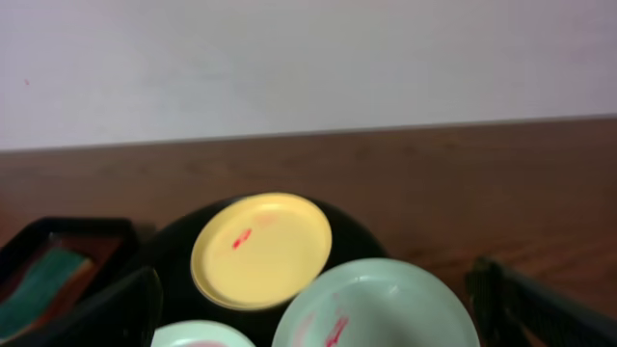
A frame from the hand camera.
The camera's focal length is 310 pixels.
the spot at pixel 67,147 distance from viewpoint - 0.761 meters
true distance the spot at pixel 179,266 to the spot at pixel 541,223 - 0.479 meters
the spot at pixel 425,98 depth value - 0.594 meters
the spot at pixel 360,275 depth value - 0.349 meters
